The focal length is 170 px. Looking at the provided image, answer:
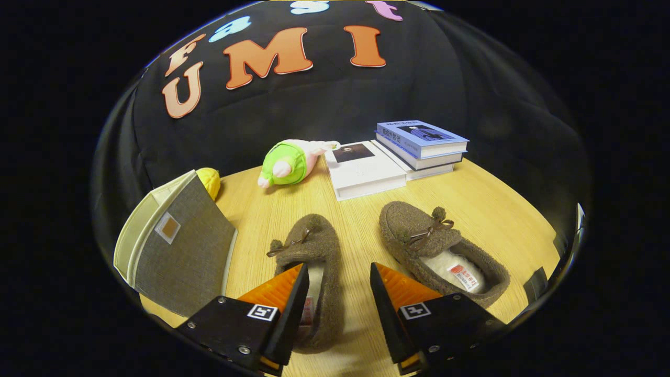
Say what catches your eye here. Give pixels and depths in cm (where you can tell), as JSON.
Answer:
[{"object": "wooden table", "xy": [361, 220], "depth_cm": 31.2}, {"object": "grey fabric storage box", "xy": [183, 256]}, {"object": "white book", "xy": [366, 170], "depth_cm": 39.6}]

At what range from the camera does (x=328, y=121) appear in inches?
25.95

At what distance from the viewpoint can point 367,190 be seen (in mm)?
374

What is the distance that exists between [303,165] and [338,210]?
0.553 feet

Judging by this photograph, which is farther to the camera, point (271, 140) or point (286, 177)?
point (271, 140)

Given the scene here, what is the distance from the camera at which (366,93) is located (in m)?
0.601

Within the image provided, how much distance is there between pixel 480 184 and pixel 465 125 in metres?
0.604

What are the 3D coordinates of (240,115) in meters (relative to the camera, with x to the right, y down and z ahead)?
(-0.416, -0.382, 0.559)

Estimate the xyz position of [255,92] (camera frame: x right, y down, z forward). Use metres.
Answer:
(-0.338, -0.477, 0.510)

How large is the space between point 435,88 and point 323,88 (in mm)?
544

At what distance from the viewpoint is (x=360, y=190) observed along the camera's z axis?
37.1 cm

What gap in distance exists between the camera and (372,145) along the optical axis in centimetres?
52.7

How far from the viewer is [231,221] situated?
1.202 ft

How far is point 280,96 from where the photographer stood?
550mm

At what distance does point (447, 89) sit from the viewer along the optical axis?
56.5 cm

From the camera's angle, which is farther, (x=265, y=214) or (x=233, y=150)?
(x=233, y=150)

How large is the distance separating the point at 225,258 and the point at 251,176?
396 mm

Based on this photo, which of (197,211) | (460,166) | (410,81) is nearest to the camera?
(197,211)
